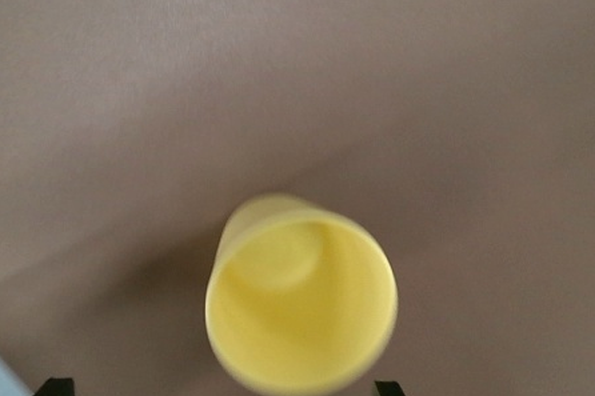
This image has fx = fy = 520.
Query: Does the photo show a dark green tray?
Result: No.
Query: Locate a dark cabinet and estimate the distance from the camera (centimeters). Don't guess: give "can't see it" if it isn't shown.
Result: can't see it
